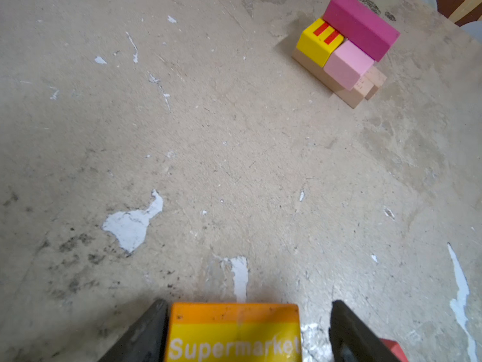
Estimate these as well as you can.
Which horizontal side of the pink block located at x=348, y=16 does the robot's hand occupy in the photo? left
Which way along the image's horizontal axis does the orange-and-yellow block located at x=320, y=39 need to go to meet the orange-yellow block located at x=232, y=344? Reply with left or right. left
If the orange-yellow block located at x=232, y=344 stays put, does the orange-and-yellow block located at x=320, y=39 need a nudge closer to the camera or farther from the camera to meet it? closer
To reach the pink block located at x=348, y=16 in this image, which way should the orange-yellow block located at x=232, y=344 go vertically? up
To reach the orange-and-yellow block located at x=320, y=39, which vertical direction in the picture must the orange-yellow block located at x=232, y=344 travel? up
